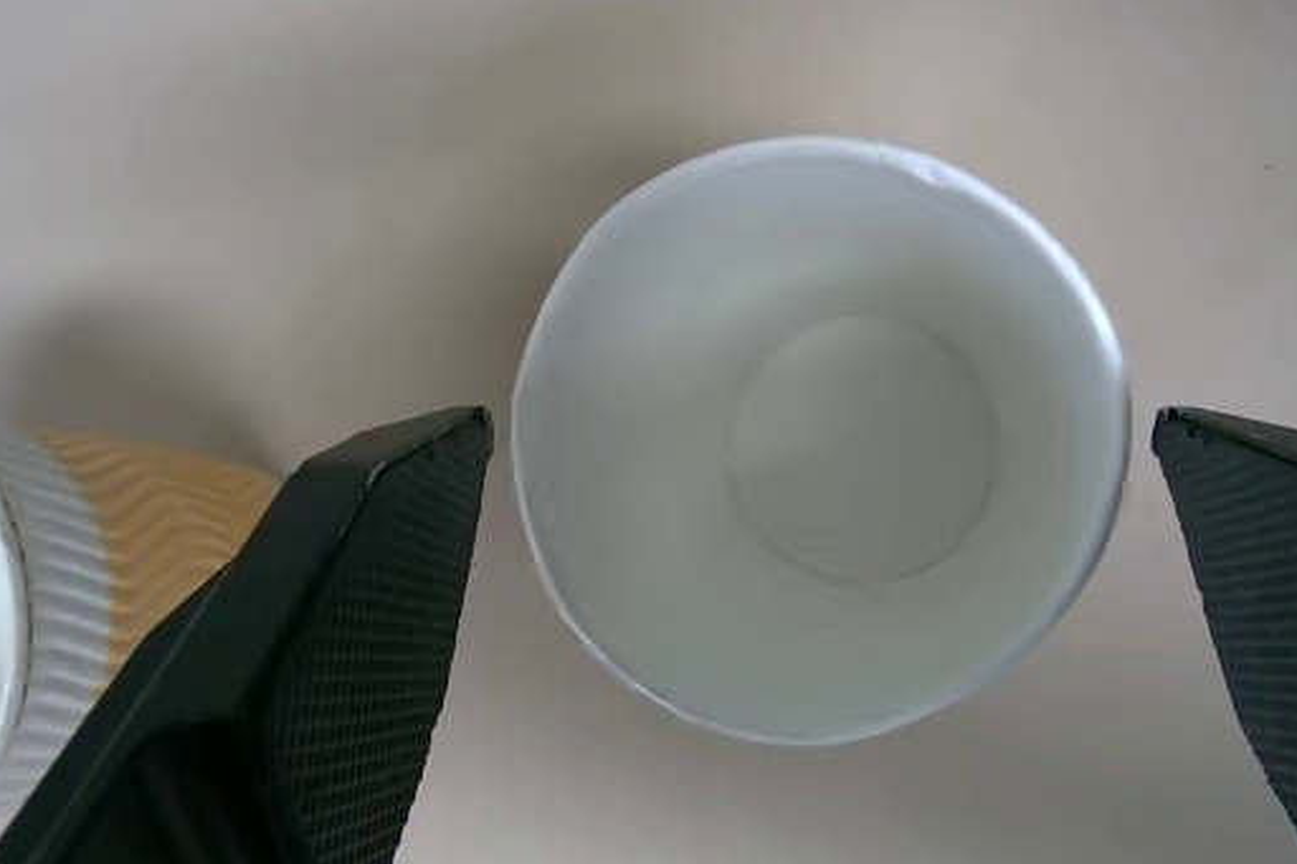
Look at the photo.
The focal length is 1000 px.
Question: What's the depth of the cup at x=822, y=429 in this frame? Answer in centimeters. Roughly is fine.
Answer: I'd say 20 centimeters.

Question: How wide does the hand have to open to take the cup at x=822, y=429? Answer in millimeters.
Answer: Approximately 75 millimeters.

